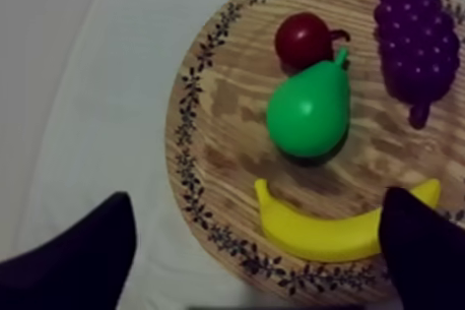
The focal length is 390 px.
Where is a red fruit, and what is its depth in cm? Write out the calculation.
Location: (305, 37)
Edge pixels: (279, 28), (332, 57)
Apparent size = √((332 − 279)² + (57 − 28)²) = 60 px
Physical size ≈ 5.3 cm
Distance = focal length × physical size / apparent size = 390 × 5.3 / 60 = 34.5 cm
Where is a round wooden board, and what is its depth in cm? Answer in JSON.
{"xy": [221, 152], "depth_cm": 38.0}
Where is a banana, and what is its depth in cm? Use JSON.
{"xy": [321, 240], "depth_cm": 28.5}
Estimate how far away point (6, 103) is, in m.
0.447
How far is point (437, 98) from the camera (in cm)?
30.2
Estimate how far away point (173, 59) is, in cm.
44.0
